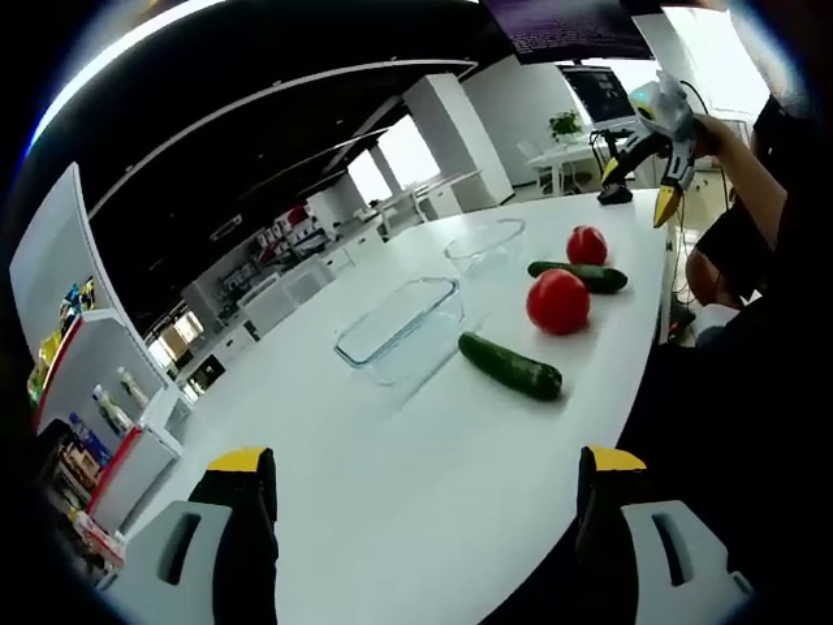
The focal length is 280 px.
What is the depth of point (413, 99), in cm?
337.1
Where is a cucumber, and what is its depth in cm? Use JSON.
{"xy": [534, 378], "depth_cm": 22.7}
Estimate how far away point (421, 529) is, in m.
0.18
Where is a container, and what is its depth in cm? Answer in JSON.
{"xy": [492, 254], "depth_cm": 45.2}
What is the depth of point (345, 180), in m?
5.50
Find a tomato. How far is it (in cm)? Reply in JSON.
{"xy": [560, 298], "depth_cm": 26.3}
